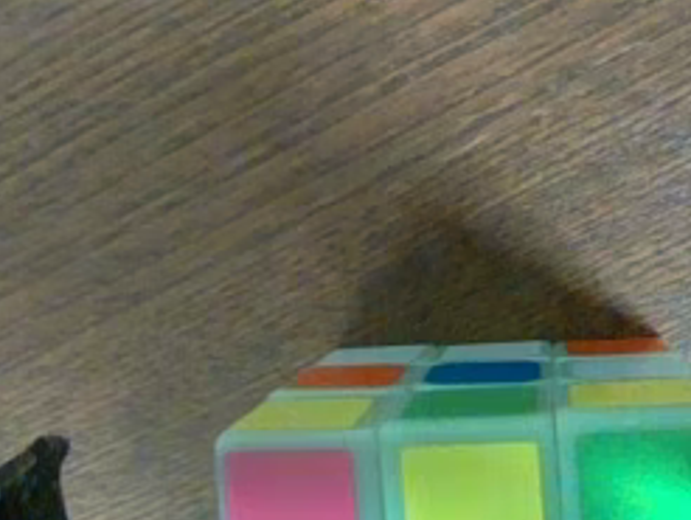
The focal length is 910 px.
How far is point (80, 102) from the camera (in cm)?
16.6
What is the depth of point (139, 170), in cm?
16.3
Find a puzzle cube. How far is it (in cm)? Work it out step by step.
Position in the image: (296, 453)
Edges: (220, 496), (380, 496)
Apparent span = 380 - 220 = 160 px
Real span ~ 1.7 cm
Distance from the camera = focal length * real span / apparent span = 910 * 1.7 / 160 = 9.7 cm
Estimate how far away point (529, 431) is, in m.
0.091
